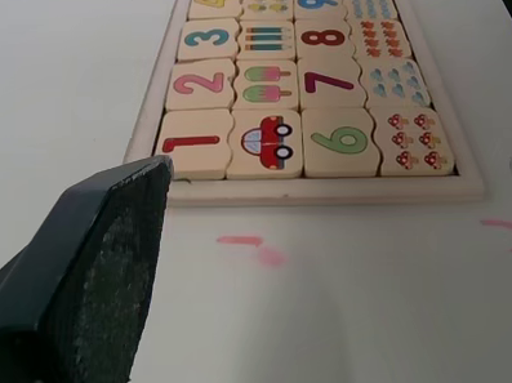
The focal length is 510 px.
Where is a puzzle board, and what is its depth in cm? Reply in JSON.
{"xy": [298, 90], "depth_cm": 22.1}
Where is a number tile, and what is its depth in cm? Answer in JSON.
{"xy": [338, 146], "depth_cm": 19.4}
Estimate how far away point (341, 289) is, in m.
0.152
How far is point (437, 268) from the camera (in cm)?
15.8
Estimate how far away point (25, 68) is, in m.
0.233
